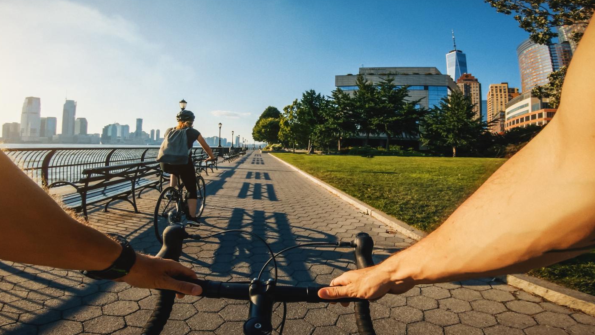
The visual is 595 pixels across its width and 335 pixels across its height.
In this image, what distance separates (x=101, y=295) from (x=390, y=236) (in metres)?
4.41

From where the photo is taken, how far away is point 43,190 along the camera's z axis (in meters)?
0.66

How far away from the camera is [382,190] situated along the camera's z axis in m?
9.46

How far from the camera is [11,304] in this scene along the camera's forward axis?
265cm

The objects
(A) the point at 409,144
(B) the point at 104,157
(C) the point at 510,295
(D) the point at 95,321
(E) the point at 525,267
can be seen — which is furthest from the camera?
(A) the point at 409,144

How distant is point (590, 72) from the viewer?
500 millimetres

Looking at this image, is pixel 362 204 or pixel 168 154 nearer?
pixel 168 154

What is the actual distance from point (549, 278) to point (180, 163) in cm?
563

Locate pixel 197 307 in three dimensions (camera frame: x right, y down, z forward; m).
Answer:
(-1.04, 1.46, 2.73)

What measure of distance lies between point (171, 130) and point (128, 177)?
8.19 ft

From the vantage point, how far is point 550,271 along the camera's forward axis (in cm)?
326

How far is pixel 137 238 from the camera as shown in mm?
4617

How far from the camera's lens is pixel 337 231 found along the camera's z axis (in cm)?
528

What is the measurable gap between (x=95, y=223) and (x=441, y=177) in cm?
1407

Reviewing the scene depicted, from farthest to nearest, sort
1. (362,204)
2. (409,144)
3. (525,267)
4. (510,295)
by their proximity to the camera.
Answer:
(409,144), (362,204), (510,295), (525,267)

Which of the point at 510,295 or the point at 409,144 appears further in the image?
the point at 409,144

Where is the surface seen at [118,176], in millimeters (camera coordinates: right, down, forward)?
(-4125, 207, 6017)

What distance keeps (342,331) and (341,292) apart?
178 centimetres

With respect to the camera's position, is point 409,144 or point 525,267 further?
point 409,144

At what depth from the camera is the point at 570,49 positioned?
6.09 meters

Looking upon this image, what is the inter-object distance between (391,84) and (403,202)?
45.0 metres

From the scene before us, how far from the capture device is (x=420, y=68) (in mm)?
76785

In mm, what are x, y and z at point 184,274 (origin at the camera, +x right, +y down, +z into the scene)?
(-445, 422, 1034)
